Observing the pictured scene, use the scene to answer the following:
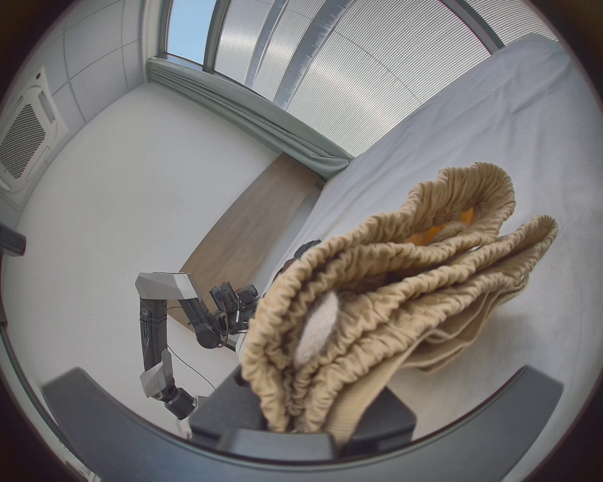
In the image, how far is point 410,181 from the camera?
370mm

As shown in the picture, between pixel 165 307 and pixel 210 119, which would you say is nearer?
pixel 165 307

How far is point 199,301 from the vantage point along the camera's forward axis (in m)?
0.328

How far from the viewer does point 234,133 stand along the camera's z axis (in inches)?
48.18

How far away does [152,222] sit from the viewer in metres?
0.815

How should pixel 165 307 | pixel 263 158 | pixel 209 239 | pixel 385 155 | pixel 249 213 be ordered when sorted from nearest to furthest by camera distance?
pixel 165 307
pixel 385 155
pixel 209 239
pixel 249 213
pixel 263 158

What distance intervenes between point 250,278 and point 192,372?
2.295 feet

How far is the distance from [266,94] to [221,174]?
744 millimetres

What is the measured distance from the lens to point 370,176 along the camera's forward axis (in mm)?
642

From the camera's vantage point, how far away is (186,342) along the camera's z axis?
28.19 inches

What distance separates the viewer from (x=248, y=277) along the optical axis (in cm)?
95.7

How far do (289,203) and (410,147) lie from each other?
887 mm

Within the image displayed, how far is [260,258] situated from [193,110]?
60.98 inches

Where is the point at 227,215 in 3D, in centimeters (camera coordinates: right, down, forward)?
(-48.0, -17.4, 101.1)

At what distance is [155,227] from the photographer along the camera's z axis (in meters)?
0.822

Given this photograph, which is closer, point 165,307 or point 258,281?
point 165,307

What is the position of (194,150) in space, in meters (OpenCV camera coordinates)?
(-0.840, -0.722, 1.043)

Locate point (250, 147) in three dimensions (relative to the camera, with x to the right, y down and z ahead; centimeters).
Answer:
(-43.0, -80.9, 125.0)

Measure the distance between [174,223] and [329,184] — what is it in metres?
1.130

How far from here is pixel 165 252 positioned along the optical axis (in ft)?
2.686

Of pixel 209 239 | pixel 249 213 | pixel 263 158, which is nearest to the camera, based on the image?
pixel 209 239

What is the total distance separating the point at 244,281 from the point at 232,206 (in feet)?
1.640
